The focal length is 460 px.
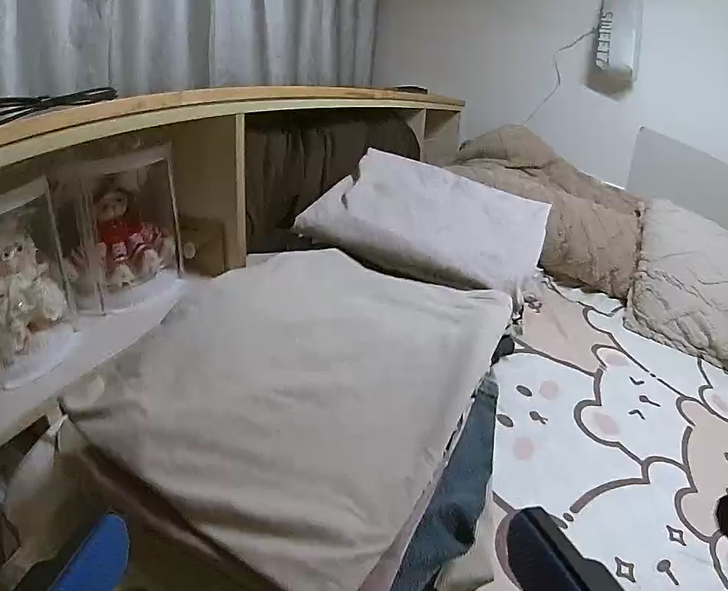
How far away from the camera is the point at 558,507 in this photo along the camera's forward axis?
40.7cm

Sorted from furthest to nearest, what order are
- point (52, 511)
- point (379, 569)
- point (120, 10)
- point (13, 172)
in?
point (120, 10) > point (13, 172) > point (52, 511) > point (379, 569)

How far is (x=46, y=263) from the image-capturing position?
0.451m

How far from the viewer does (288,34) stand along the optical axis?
103.4cm

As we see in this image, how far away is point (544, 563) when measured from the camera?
7.9 centimetres

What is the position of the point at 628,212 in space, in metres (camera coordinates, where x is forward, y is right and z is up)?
(0.995, 0.664, 0.235)

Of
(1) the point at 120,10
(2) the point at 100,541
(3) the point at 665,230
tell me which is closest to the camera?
(2) the point at 100,541

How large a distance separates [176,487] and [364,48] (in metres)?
1.473

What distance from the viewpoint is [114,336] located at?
508 mm

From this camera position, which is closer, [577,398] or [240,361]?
[240,361]

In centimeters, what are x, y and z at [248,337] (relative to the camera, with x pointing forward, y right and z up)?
(33.0, -8.6, -3.1)

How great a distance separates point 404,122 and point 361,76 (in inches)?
16.58

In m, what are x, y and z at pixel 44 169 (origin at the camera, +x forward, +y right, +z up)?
(0.409, -0.350, 0.162)

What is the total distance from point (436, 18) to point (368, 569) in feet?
5.099

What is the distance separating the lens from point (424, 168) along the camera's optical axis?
0.649 metres

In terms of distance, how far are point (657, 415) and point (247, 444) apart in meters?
0.621

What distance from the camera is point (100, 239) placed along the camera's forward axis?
54.6cm

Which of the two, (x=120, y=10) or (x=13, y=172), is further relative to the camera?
(x=120, y=10)

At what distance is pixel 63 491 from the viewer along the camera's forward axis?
308mm

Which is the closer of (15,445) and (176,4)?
(15,445)

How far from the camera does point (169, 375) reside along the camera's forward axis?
290mm

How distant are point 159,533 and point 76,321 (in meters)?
0.380

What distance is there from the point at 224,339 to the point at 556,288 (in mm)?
807
